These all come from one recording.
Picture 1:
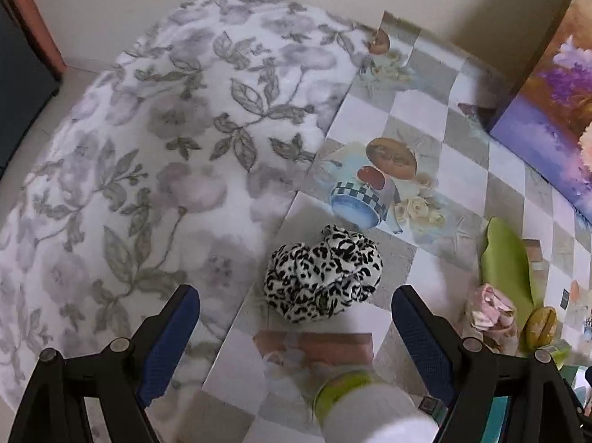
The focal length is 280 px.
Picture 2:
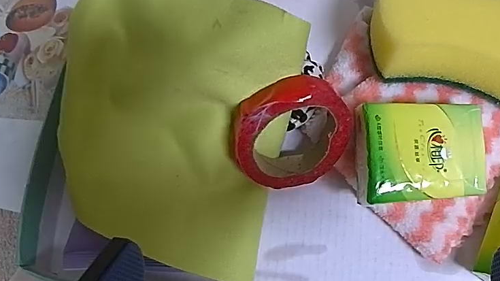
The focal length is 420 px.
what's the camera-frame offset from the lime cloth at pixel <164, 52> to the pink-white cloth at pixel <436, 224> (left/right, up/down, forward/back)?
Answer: right 5.2in, down 3.3in, forward 0.2in
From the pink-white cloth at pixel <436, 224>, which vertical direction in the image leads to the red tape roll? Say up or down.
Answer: up
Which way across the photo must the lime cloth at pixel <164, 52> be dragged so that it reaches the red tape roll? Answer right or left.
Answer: right
